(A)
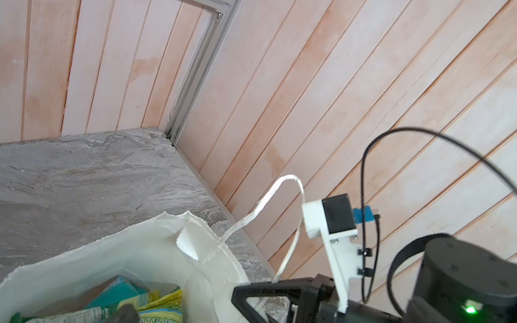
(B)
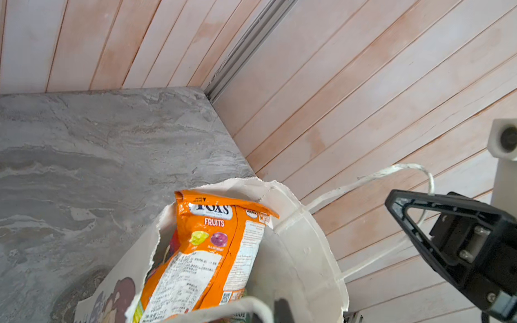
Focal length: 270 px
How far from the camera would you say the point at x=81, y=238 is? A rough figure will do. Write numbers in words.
forty-two centimetres
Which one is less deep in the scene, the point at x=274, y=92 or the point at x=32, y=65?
the point at x=32, y=65
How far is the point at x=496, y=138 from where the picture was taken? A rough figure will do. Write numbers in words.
twenty-three centimetres
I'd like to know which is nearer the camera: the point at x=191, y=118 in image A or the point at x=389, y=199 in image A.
the point at x=389, y=199 in image A
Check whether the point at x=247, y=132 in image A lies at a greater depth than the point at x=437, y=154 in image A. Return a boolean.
true
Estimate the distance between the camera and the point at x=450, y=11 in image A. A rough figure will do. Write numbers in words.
forty-two centimetres
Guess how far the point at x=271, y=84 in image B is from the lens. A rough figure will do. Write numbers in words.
seventy-two centimetres
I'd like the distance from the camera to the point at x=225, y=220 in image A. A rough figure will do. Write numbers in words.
sixty-eight centimetres
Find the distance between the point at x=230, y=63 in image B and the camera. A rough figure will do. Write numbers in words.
seventy-four centimetres
